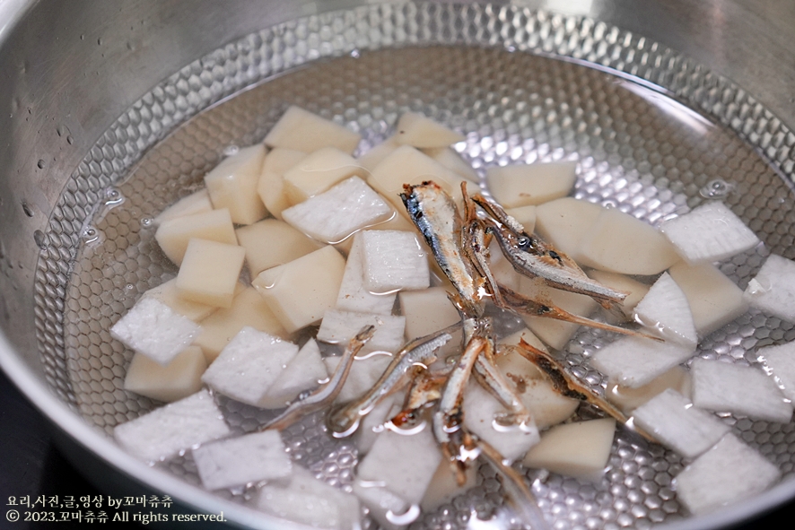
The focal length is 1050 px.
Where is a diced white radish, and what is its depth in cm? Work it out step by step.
Position in the image: (172, 428)
Edge pixels: (118, 444), (221, 413)
Apparent size = √((221 - 118)² + (444 - 413)²) = 108 px
Real size ≈ 2.7 cm
Distance from the camera = focal length · real size / apparent size = 1050 · 2.7 / 108 = 26.2 cm
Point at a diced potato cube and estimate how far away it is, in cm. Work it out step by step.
Position in the image: (310, 133)
Edge pixels: (272, 128), (360, 138)
Apparent size = √((360 - 272)² + (138 - 128)²) = 89 px
Real size ≈ 2.8 cm
Distance from the camera = focal length · real size / apparent size = 1050 · 2.8 / 89 = 33.0 cm
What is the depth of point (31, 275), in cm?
29.6
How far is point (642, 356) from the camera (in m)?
0.279
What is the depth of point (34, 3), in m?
0.292
